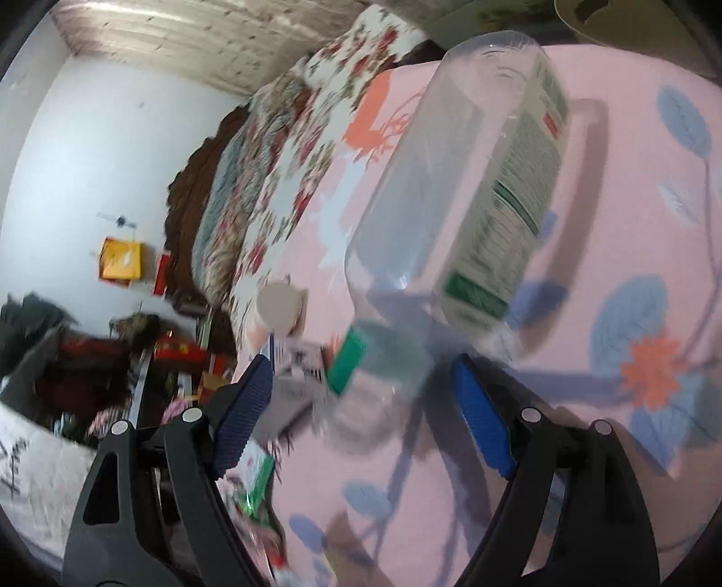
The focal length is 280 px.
1. Who's closer to the camera, the spot at pixel x=416, y=395 or the spot at pixel x=300, y=144?
spot at pixel x=416, y=395
2. From the camera's viewpoint, is the spot at pixel x=191, y=258 closer in than the spot at pixel x=280, y=166? Answer yes or no.
No.
3. How far is the spot at pixel x=144, y=231 from me, looking through this camera? [m] Just the number.
1.7
4. Judging from the image, how far is the spot at pixel x=280, y=166 from the spot at pixel x=300, y=144? [m] Just the number.
0.2
5. depth of the spot at pixel x=277, y=138
[m] Just the number.
1.2
6. the depth at the spot at pixel x=155, y=306? [m] Just the number.
1.9
